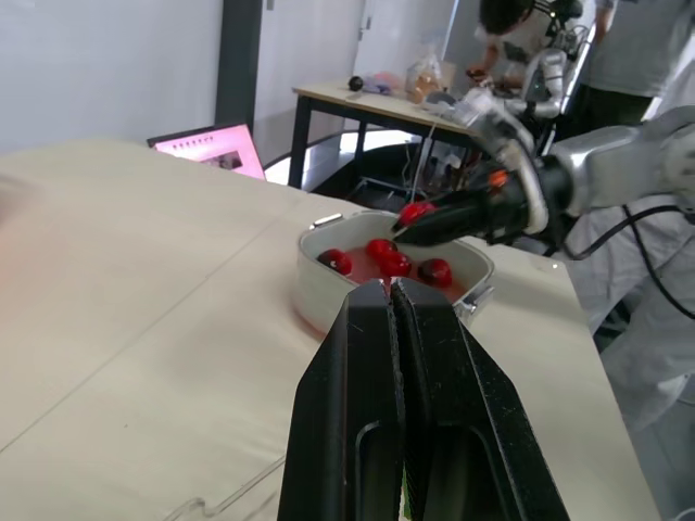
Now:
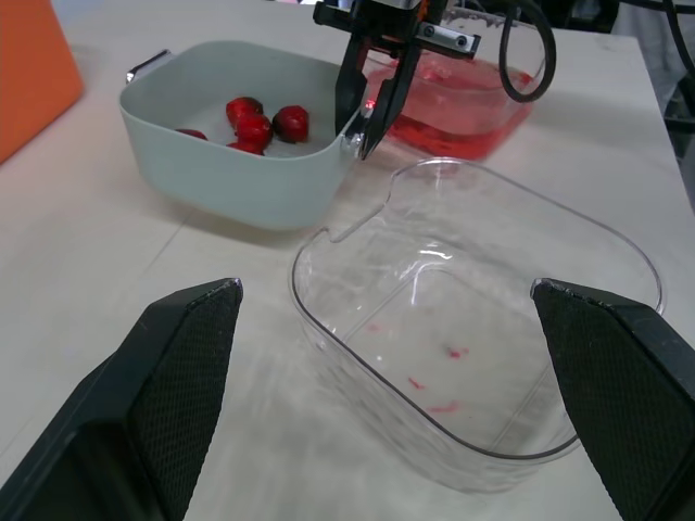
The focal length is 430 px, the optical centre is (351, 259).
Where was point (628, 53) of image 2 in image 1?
[558, 275]
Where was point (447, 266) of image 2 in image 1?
out of view
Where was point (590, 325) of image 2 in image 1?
on the gripper
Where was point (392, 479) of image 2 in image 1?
out of view
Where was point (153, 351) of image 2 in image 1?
on the gripper
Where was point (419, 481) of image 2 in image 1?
out of view
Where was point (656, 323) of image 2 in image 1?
on the gripper
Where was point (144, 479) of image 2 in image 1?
on the gripper
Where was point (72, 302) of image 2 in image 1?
out of view
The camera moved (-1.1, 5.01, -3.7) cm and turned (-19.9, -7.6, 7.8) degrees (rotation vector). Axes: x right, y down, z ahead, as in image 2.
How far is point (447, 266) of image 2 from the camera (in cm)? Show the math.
In image 1: out of view, so can't triangulate
Estimated depth ≈ 30.4 cm
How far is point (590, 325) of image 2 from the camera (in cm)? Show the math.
In image 1: it moves with the camera, so can't triangulate
Estimated depth ≈ 7.8 cm
